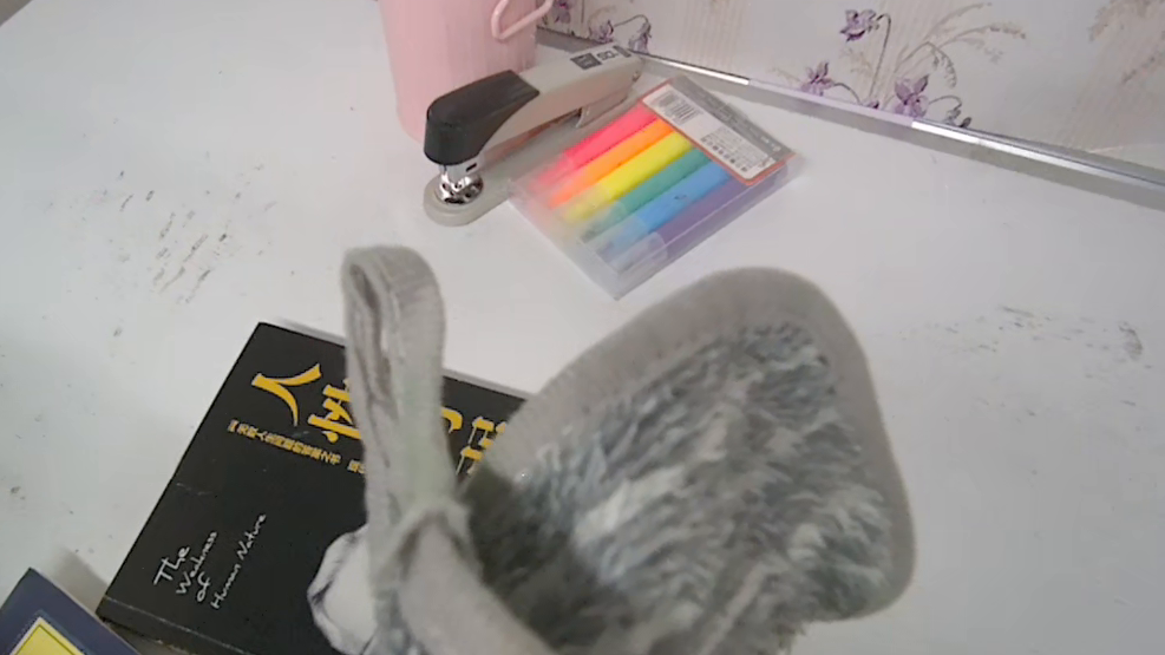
How far is the stapler at pixel (x=489, y=129) from where the picture was taken? Answer in a sentence. Answer: The z-distance from the camera to the stapler at pixel (x=489, y=129) is 43.7 centimetres.
Can you estimate how wide the stapler at pixel (x=489, y=129) actually is? Answer in a sentence. Answer: The width across the stapler at pixel (x=489, y=129) works out to 5.9 centimetres.
